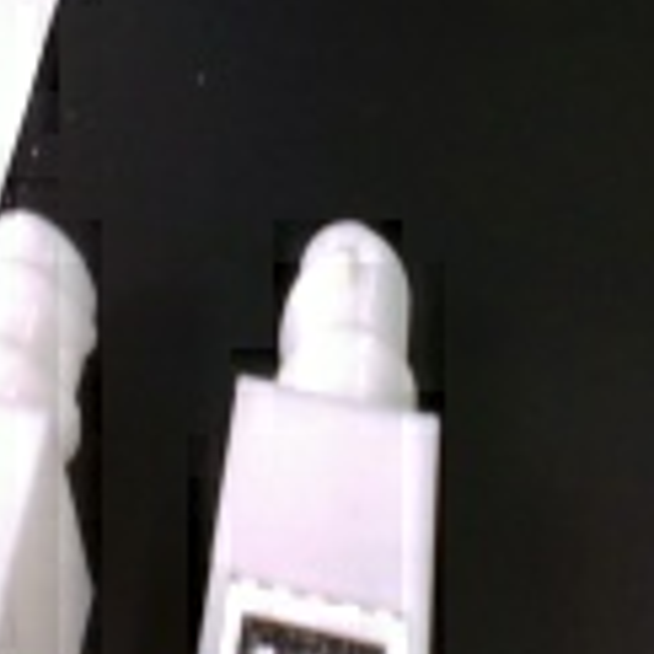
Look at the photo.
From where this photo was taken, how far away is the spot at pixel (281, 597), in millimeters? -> about 110 millimeters
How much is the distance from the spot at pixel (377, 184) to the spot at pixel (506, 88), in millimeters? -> about 34 millimeters
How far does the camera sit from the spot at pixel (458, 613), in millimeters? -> about 143 millimeters
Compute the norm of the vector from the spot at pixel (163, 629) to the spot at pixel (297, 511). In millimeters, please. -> about 38 millimeters
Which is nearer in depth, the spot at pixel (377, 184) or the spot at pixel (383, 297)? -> the spot at pixel (383, 297)
